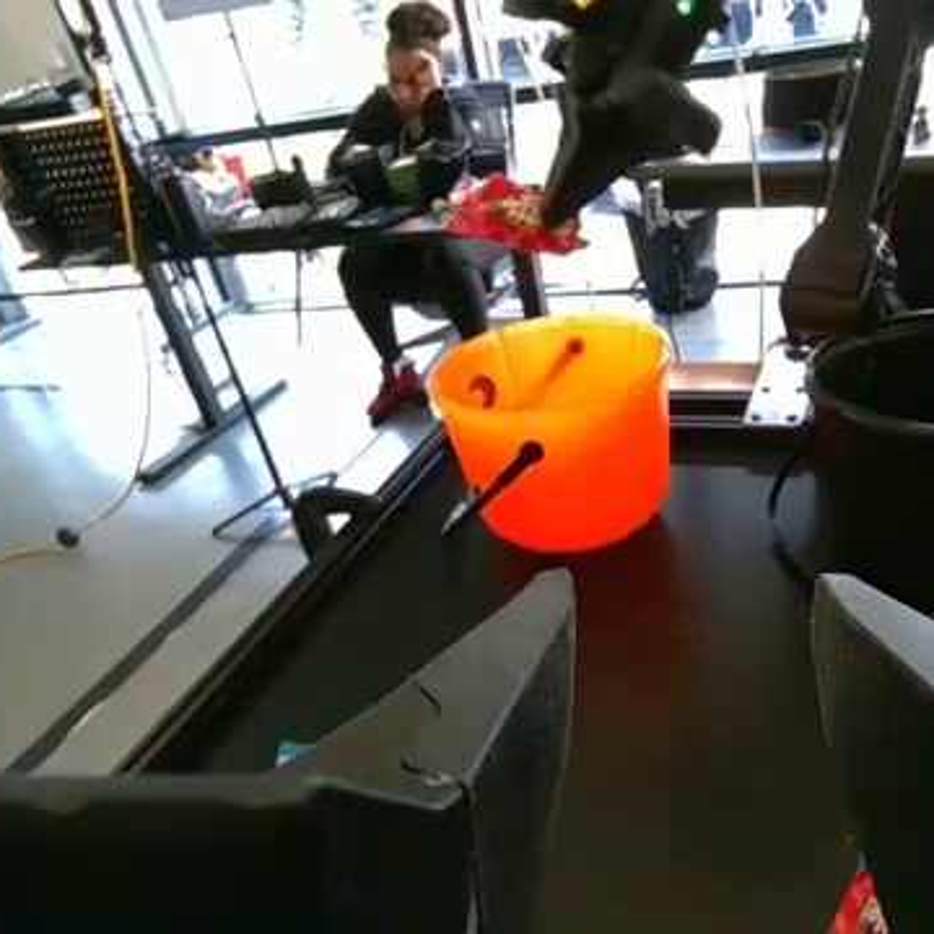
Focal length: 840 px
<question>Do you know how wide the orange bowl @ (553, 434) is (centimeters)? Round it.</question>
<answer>16 centimeters, roughly.</answer>
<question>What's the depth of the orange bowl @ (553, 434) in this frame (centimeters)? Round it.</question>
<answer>Looks like 55 centimeters.</answer>
